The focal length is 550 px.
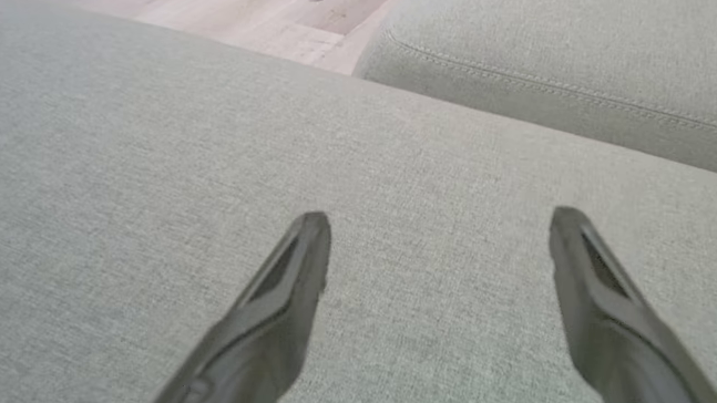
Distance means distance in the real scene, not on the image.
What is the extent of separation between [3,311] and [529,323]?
18.8 centimetres

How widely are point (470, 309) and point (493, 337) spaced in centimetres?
1.4

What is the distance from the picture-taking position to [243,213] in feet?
0.803

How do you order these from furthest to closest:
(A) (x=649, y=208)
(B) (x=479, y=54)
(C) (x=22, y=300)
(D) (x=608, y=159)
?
(B) (x=479, y=54)
(D) (x=608, y=159)
(A) (x=649, y=208)
(C) (x=22, y=300)

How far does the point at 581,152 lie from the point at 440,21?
244 mm

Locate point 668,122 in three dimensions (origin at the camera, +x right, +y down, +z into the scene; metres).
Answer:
(0.254, -0.065, 0.415)

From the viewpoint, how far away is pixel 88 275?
0.719ft

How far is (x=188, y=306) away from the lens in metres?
0.208

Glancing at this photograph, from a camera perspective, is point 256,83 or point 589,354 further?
point 256,83

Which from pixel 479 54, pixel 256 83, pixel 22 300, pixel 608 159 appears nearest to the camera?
pixel 22 300

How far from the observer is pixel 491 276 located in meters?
0.220

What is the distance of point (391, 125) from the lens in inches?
12.38

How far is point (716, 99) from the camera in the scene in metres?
0.415

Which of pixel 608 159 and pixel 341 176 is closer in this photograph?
pixel 341 176

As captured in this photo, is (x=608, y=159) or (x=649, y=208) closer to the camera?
(x=649, y=208)

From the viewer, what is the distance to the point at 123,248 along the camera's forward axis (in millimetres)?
229

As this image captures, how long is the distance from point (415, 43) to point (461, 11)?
0.200 feet

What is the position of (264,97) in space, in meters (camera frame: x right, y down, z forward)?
(-0.055, -0.062, 0.332)

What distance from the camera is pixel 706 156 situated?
0.411m

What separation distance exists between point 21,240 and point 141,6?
1.221 metres

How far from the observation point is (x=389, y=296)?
8.31 inches

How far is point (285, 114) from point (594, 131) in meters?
0.267

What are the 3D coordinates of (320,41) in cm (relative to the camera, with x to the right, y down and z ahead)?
(-8.1, -35.5, 121.2)
